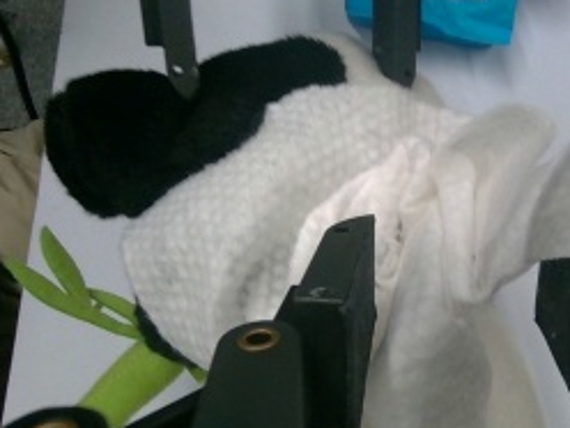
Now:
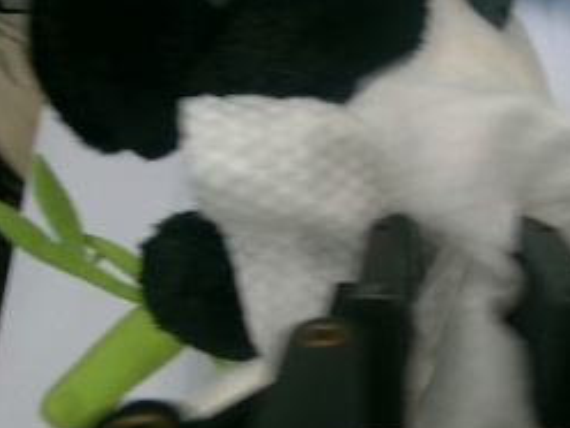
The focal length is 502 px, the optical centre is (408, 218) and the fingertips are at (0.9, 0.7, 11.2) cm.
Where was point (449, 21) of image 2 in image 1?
[363, 87]
